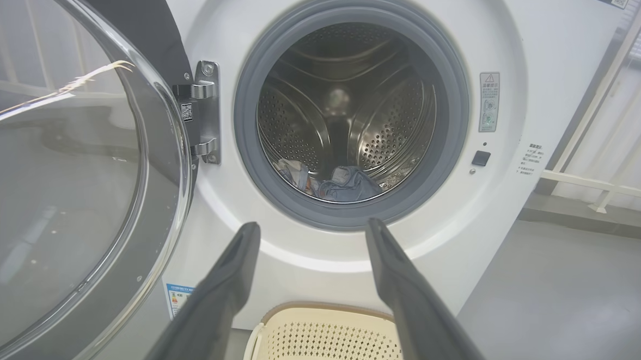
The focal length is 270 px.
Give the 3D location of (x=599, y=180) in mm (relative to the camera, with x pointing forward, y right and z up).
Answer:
(1213, 1347, -1)

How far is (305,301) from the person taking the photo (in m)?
0.488

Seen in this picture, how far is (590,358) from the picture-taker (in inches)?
23.49

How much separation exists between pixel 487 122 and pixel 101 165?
44.0 cm

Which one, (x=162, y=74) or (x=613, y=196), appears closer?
(x=162, y=74)

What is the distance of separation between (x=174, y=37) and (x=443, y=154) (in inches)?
14.09

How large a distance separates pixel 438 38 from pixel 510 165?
20.6 centimetres

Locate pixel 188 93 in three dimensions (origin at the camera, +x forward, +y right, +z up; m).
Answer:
(0.298, -0.150, 0.098)

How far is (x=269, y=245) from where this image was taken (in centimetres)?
44.9

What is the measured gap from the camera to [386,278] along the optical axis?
0.072 metres

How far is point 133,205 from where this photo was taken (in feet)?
0.829

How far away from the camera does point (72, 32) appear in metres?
0.160

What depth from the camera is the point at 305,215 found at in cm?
43.2

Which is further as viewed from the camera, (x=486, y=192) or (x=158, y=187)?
(x=486, y=192)

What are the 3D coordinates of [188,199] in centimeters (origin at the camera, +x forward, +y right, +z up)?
(23.0, -11.5, -1.8)

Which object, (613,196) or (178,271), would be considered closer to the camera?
(178,271)

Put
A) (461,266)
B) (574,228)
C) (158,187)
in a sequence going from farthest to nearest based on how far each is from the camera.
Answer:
(574,228)
(461,266)
(158,187)

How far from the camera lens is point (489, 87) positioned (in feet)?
1.106

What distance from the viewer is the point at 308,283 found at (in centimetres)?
47.1

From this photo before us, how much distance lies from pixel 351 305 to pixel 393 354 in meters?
0.117

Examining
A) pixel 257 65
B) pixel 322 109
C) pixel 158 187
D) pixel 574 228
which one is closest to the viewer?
pixel 158 187

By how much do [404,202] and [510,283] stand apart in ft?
2.240

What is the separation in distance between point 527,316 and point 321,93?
0.811m
